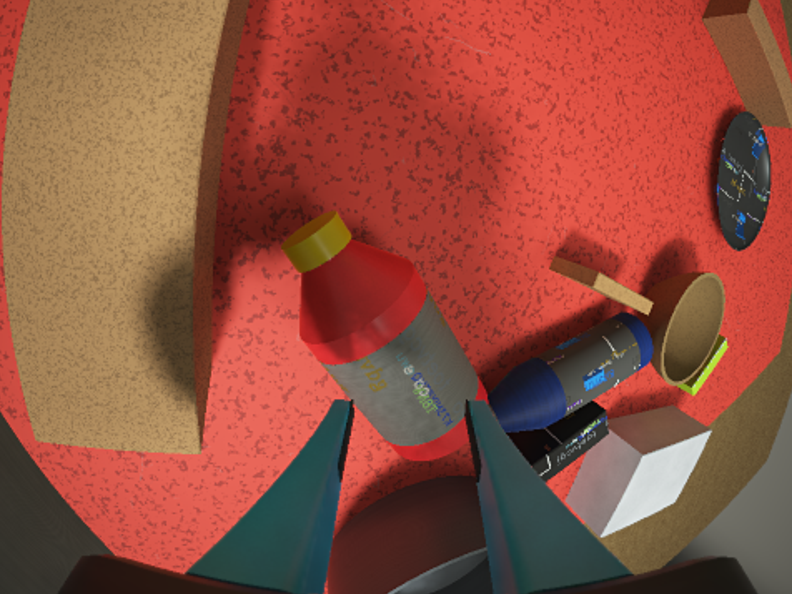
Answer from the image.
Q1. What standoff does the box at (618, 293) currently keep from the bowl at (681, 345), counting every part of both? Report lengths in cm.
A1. 3.0

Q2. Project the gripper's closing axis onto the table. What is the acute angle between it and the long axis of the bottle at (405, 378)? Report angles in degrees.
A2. 60

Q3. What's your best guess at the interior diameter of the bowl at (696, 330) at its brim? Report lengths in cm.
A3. 9.5

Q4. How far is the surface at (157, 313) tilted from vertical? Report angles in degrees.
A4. 90

